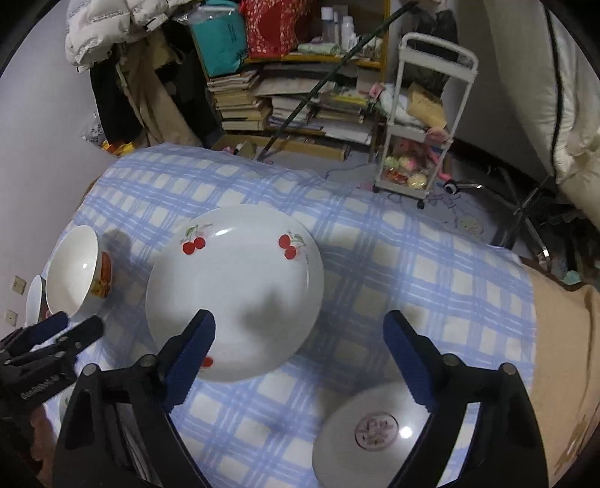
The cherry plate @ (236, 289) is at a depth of 0.233 meters.
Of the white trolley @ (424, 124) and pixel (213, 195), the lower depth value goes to pixel (213, 195).
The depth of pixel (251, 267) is 0.244 meters.
